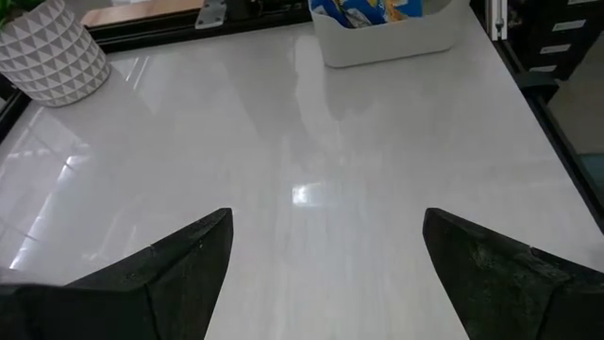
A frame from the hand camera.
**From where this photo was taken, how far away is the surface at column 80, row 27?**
18.1 in

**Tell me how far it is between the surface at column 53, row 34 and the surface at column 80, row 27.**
2.0 in

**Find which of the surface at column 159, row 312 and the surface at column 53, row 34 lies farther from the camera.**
the surface at column 53, row 34

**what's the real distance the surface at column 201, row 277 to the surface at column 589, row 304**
3.2 in

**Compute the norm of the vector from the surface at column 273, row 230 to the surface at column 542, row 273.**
10.1 in

